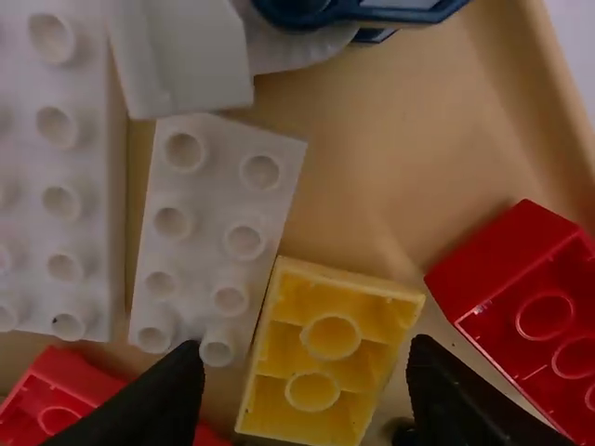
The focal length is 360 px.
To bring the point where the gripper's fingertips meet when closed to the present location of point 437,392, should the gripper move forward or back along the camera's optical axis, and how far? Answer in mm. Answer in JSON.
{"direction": "back", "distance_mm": 19}

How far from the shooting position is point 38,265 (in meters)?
0.085

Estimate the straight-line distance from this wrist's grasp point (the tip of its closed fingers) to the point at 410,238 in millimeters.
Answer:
41

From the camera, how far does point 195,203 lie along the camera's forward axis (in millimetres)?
81

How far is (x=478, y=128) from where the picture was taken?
0.085 m

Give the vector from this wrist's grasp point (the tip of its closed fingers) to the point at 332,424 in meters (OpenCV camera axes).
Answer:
(0.007, 0.018, 0.001)

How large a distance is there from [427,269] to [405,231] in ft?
0.044

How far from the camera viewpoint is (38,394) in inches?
3.85

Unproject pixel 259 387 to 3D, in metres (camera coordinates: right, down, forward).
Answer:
(-0.012, 0.042, 0.094)

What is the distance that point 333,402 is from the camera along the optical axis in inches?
3.58

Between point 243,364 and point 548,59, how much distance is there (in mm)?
102

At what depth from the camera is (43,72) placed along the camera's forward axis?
0.227 feet

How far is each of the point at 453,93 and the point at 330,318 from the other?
5.9 cm

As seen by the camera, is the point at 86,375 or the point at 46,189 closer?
the point at 46,189

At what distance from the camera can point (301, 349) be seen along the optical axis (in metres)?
0.089

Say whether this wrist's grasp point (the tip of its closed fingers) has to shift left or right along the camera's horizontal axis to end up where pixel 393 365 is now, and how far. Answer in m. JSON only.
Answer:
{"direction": "right", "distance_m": 0.021}

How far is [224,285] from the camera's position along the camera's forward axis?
86mm

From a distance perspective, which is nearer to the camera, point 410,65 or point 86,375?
point 410,65

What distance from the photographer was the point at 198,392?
0.090 m

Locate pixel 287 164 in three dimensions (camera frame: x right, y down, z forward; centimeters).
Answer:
(-0.4, -1.3, 7.9)

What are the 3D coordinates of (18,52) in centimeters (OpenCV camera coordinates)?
(-5.4, -3.3, 6.8)

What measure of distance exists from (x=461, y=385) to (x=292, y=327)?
40mm

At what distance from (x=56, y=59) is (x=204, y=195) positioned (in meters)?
0.037
